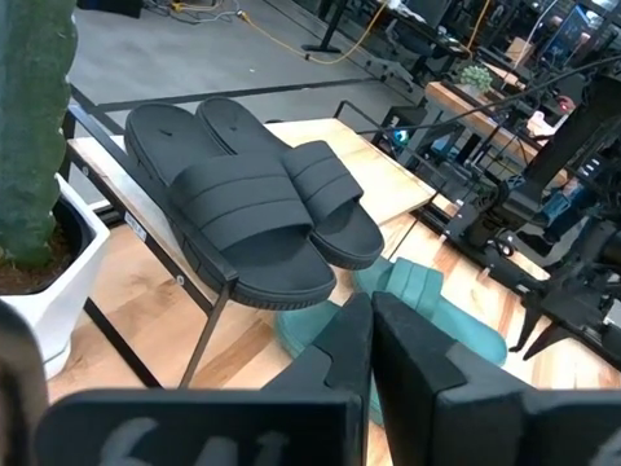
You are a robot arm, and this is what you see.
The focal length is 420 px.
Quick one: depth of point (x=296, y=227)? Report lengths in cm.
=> 34.0 centimetres or so.
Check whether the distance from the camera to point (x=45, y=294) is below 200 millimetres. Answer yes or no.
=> no
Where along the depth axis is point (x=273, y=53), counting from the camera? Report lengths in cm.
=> Approximately 388.1 centimetres.
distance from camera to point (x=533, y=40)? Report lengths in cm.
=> About 329.2 centimetres from the camera.
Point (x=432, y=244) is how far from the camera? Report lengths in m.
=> I'd say 0.805 metres.
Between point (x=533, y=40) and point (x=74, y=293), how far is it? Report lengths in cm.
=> approx 393.0 centimetres
